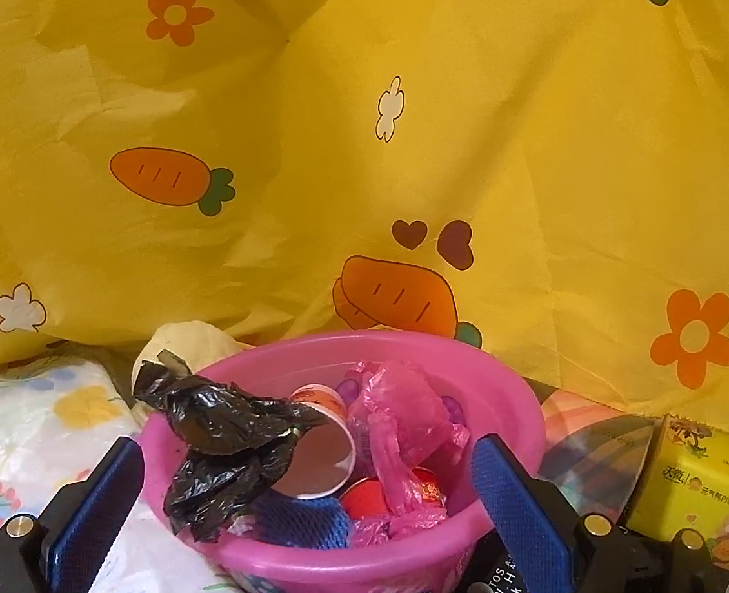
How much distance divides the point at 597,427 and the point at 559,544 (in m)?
0.269

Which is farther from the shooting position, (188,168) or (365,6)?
(188,168)

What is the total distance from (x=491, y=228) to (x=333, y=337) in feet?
0.600

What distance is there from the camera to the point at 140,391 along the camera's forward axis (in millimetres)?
219

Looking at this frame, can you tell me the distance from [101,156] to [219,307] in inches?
10.86

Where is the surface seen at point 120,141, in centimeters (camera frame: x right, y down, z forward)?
(-29.9, -20.7, 41.2)

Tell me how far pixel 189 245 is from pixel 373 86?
0.318m

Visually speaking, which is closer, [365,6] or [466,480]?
[466,480]

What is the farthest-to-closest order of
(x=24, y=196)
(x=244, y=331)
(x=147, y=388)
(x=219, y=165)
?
(x=244, y=331), (x=219, y=165), (x=24, y=196), (x=147, y=388)

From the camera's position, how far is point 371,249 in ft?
1.426

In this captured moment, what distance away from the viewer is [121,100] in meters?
0.394

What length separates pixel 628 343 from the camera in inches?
11.34

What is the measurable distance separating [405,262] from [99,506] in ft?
1.267

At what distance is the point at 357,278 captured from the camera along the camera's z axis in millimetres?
461

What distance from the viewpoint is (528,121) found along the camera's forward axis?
30.1cm

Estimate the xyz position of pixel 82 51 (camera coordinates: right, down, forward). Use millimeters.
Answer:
(-339, -331, 343)

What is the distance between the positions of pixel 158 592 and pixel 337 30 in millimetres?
557

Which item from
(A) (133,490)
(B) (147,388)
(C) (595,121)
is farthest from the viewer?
(C) (595,121)

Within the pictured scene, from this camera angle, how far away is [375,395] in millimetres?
225

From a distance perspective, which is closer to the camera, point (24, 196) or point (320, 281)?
point (24, 196)

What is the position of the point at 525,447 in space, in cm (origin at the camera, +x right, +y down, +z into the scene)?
(8.2, 7.2, 17.7)

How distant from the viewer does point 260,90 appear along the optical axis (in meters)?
0.475

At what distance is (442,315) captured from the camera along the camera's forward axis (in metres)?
0.439
